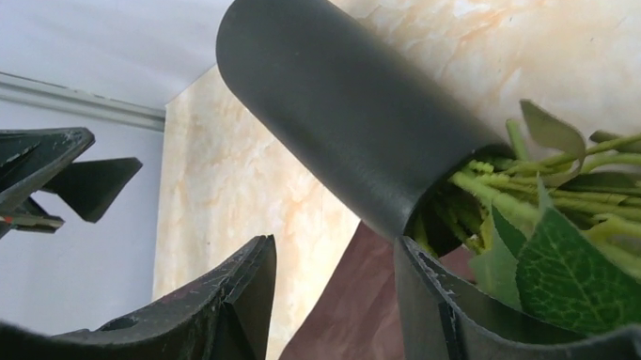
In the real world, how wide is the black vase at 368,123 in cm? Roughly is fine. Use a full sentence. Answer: The real width of the black vase at 368,123 is roughly 8 cm.
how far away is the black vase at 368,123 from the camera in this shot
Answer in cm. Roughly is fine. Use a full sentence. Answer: The estimated depth of the black vase at 368,123 from the camera is 20 cm.
